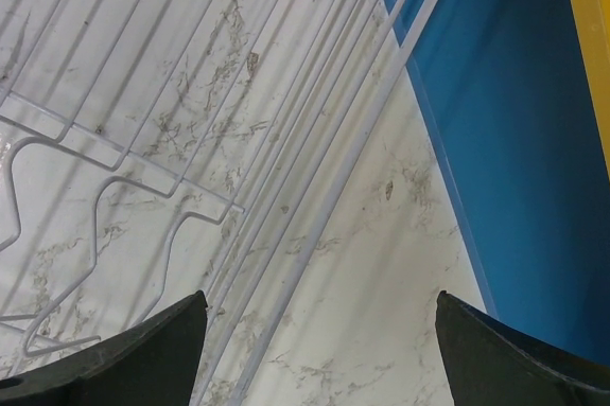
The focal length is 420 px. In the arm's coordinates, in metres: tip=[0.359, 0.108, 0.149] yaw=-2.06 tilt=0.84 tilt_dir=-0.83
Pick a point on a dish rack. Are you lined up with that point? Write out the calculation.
Dish rack: pixel (164, 128)
Spot straight below the gripper: (248, 261)
Gap right in the picture ≈ -0.050 m
Gap up in the picture ≈ 0.083 m
Picture right, in the arm's axes = (cos(yaw), sin(yaw)) = (cos(-2.06), sin(-2.06)) = (-0.470, -0.883)
Picture up, in the arm's axes = (-sin(yaw), cos(yaw)) = (0.883, -0.470)
Move = gap right × picture right + gap up × picture up = -0.050 × (-0.470, -0.883) + 0.083 × (0.883, -0.470) = (0.097, 0.005) m
Goal = tip + move = (0.359, 0.108) + (0.097, 0.005) = (0.456, 0.113) m
Distance to move = √(0.097² + 0.005²) = 0.097 m
Lined up (within 0.02 m)? 0.097 ≥ 0.02, so no
